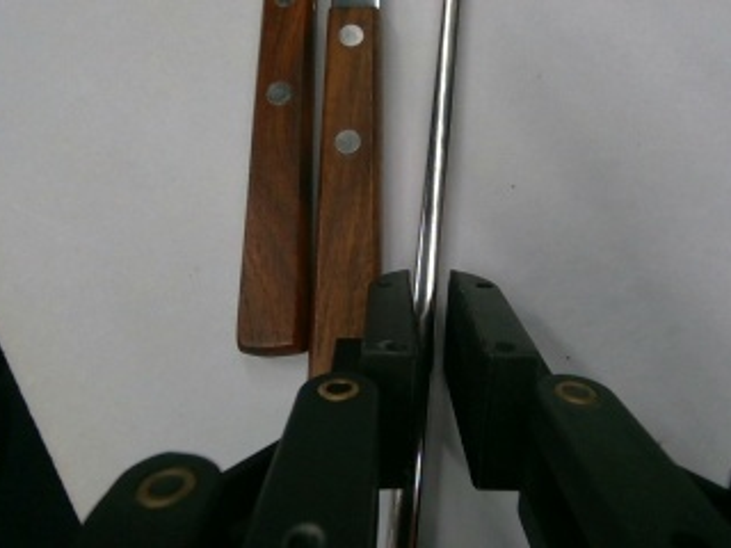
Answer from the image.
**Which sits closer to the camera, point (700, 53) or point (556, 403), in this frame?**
point (556, 403)

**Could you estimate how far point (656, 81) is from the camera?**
11.6 centimetres

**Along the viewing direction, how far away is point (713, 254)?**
10.8 centimetres

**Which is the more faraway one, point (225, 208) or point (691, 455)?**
point (225, 208)

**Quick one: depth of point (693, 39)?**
11.7 centimetres

